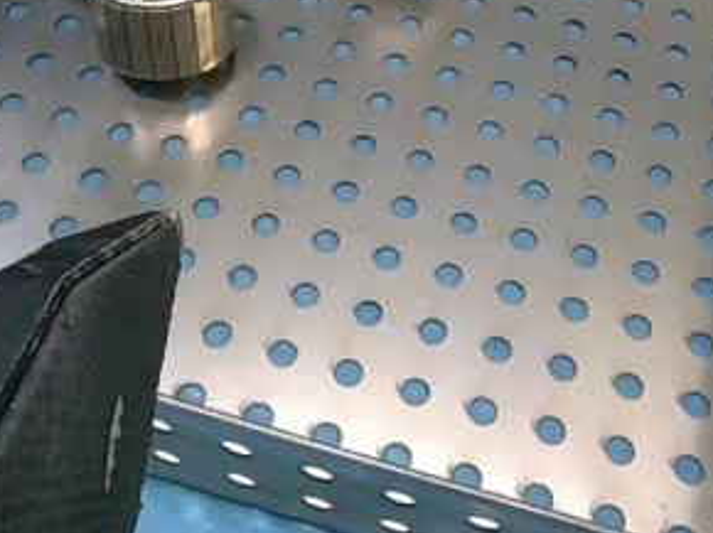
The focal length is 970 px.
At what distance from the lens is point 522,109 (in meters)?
0.242

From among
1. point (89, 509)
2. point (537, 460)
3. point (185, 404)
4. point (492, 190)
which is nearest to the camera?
point (89, 509)

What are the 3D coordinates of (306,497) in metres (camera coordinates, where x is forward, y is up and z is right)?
(0.180, -0.041, -0.009)

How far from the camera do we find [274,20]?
255mm

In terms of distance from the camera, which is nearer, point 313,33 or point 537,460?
point 537,460

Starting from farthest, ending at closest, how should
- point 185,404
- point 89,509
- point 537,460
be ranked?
point 537,460, point 185,404, point 89,509

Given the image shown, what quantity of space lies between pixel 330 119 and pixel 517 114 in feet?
0.156

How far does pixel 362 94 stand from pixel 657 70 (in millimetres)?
80

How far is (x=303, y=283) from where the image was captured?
0.709 ft

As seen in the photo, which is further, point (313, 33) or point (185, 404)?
point (313, 33)

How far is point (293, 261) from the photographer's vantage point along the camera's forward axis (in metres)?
0.218

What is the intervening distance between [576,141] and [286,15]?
85 mm

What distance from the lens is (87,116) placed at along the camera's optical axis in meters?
0.235

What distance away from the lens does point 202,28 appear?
22.6 cm

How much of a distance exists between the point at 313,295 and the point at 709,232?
0.313 feet

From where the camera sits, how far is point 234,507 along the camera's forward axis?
0.635 ft

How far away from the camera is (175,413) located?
0.535 ft

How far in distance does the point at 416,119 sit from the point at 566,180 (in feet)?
0.132

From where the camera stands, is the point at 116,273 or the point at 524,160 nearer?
the point at 116,273

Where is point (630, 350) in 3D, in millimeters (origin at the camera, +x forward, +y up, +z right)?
(210, -18, 59)

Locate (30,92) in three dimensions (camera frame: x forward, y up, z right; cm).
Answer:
(23.7, 4.3, -8.1)

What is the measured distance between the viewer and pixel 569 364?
0.687 feet
